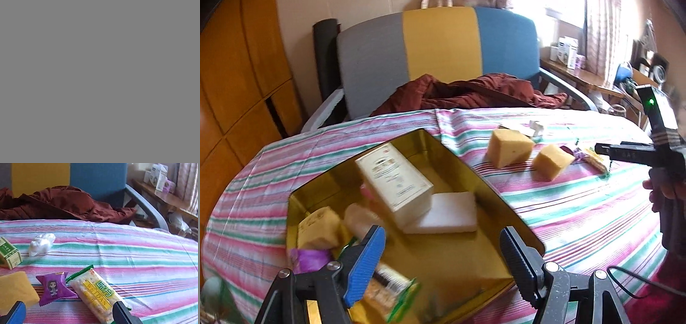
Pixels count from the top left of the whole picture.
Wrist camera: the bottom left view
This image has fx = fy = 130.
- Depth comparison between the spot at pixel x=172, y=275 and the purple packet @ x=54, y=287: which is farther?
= spot at pixel x=172, y=275
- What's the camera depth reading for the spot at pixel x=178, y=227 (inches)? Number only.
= 33.7
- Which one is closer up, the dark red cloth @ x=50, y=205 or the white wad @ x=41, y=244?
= white wad
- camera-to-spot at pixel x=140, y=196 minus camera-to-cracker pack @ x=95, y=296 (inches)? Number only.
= 22.7
